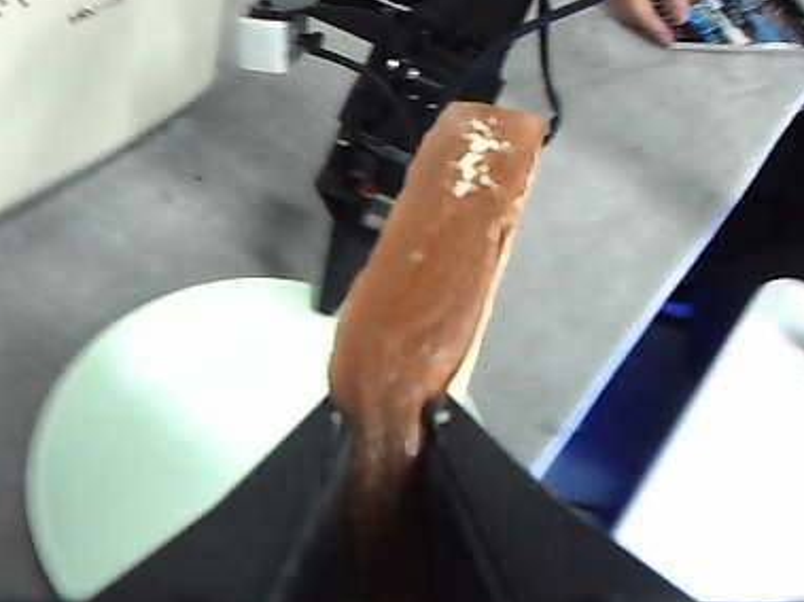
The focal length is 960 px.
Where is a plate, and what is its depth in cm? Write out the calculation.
Position in the image: (170, 420)
Edges: (28, 519), (311, 299)
Size in the image = sqrt((311 - 28)^2 + (519 - 299)^2) = 358 px
True size: about 16.8 cm
Distance = focal length * true size / size in the image = 960 * 16.8 / 358 = 45.1 cm
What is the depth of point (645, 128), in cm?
70.0
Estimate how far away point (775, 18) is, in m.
0.844
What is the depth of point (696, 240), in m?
0.628
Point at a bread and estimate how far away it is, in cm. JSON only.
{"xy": [423, 263], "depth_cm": 12.5}
